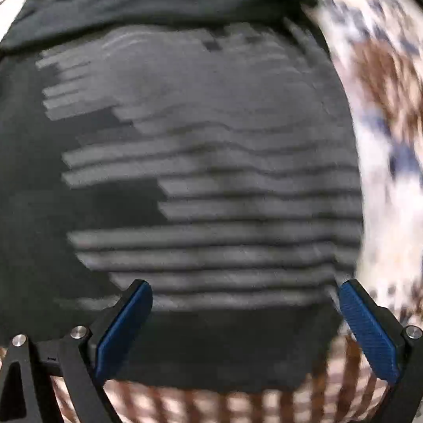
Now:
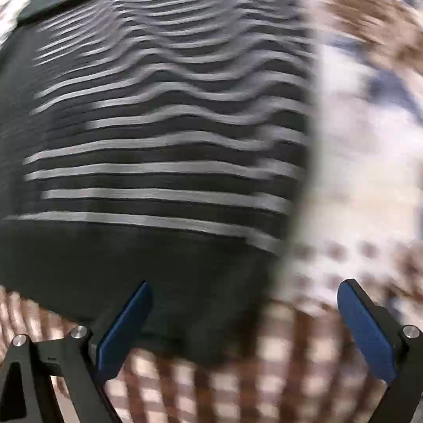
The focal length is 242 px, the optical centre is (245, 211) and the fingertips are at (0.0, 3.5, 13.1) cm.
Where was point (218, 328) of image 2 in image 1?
[302, 363]
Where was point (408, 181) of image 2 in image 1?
[414, 235]
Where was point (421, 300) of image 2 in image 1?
[422, 314]
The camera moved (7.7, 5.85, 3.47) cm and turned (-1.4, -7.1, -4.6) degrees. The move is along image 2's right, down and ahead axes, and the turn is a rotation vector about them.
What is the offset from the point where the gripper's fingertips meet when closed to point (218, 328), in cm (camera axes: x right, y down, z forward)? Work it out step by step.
In image 1: (302, 363)
Lens distortion: too large to triangulate
Depth ~ 14.3 cm
Right of the camera ~ -1.7 cm
Down from the camera ~ 7.6 cm
Offset = (right, down, depth) - fingertips = (-1.7, 7.6, 14.3) - (0.0, 3.5, 13.1) = (-1.7, 4.1, 1.2) cm
Between the fingers? no
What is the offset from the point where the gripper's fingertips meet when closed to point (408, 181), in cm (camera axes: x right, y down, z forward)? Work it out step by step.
In image 1: (414, 235)
Lens distortion: too large to triangulate
Depth ~ 15.1 cm
Right of the camera ~ 12.3 cm
Down from the camera ~ -2.3 cm
Offset = (right, down, depth) - fingertips = (12.3, -2.3, 15.1) - (0.0, 3.5, 13.1) = (12.3, -5.8, 2.0) cm
Between the fingers? no
